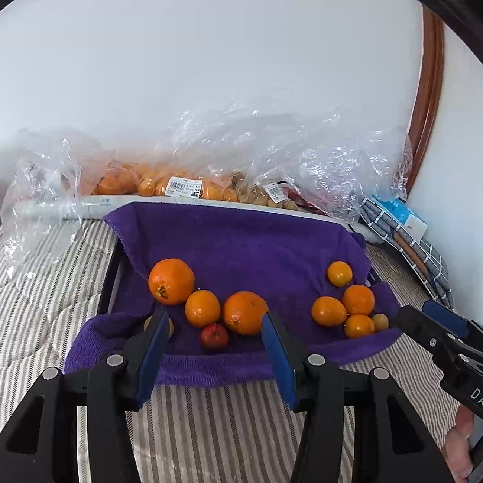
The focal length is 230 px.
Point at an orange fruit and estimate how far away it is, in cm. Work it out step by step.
Pixel: (170, 282)
Opposite edges: (171, 258), (171, 305)
Size in pixels = 305 − 258 = 47 px
Real size ≈ 4.1 cm
Depth = focal length × real size / size in pixels = 230 × 4.1 / 47 = 20.1 cm
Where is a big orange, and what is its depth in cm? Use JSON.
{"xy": [358, 297], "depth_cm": 21.5}
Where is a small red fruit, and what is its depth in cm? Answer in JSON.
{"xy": [214, 337], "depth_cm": 17.7}
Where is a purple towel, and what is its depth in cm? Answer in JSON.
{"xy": [274, 255], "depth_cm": 29.1}
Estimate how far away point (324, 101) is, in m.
0.36
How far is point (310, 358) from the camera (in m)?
0.07
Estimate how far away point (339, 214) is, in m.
0.35
